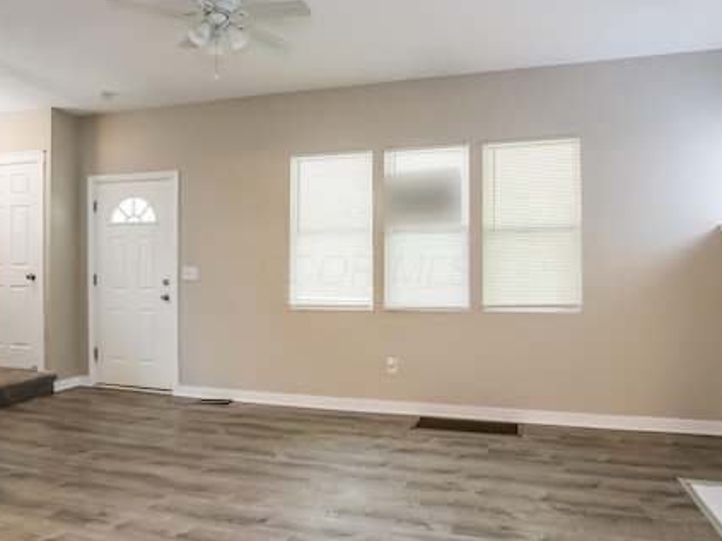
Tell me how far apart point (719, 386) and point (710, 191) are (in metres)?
1.41

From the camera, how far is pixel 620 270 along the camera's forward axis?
379cm

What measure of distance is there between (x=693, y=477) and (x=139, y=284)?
4.76m

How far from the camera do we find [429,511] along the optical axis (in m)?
2.52

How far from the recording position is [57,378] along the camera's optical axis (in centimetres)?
498

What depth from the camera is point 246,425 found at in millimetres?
3936

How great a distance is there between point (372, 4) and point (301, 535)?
9.53 feet

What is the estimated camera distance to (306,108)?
4.49 m

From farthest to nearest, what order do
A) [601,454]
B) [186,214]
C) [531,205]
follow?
[186,214]
[531,205]
[601,454]

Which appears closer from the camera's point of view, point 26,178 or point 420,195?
point 420,195

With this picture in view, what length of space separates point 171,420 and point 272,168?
7.61 ft

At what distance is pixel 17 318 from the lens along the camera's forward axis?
16.6 ft

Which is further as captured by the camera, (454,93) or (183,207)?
(183,207)

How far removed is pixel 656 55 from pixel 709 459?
2.84m

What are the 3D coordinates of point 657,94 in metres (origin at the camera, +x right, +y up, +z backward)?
(2.21, 1.31, -3.72)

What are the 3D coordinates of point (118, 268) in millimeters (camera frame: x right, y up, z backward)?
(-2447, 18, -5104)

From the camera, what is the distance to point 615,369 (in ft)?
12.5

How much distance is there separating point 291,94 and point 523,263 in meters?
2.51

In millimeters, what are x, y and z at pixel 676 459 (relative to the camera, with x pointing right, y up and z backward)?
(1987, -1191, -3151)

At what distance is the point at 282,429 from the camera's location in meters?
3.84

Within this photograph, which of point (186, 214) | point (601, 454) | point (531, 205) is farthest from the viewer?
point (186, 214)

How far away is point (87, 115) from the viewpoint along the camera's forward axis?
17.0 ft
